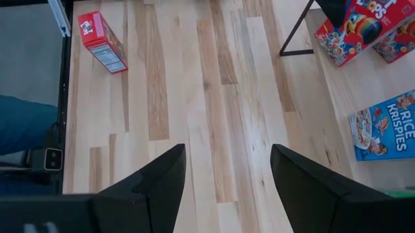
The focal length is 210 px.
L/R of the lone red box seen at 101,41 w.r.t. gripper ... Left.
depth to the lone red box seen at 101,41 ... 40 centimeters.
